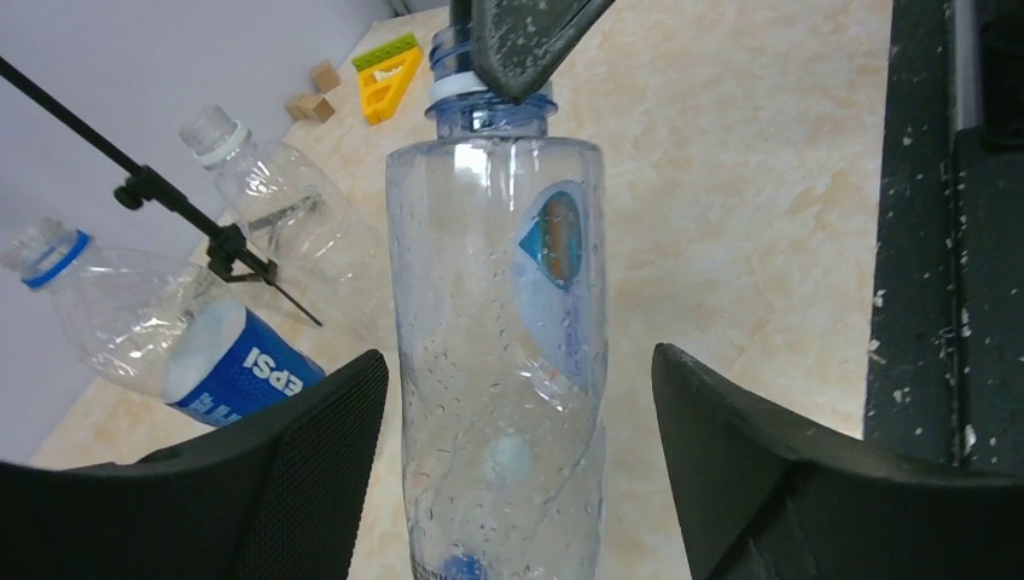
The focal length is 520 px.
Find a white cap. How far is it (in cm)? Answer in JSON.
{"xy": [211, 133], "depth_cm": 27.9}
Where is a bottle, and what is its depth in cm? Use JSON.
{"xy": [161, 331], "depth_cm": 24.5}
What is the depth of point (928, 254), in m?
0.30
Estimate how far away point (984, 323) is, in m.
0.27
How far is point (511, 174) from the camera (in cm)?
10.8
